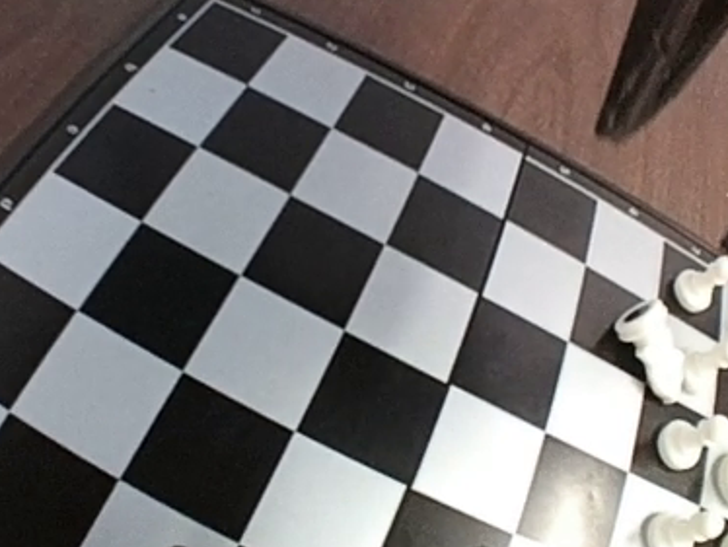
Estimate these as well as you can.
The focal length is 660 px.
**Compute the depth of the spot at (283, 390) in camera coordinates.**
Somewhere near 16.4 centimeters.

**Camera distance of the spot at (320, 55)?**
I'd estimate 22.4 centimeters.

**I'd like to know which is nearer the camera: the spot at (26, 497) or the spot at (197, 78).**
That would be the spot at (26, 497).

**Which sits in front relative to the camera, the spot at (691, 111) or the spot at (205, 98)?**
Closer: the spot at (205, 98)

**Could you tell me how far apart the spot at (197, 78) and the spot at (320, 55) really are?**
roughly 4.6 centimeters

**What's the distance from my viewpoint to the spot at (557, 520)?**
The spot at (557, 520) sits about 16.8 centimeters away.

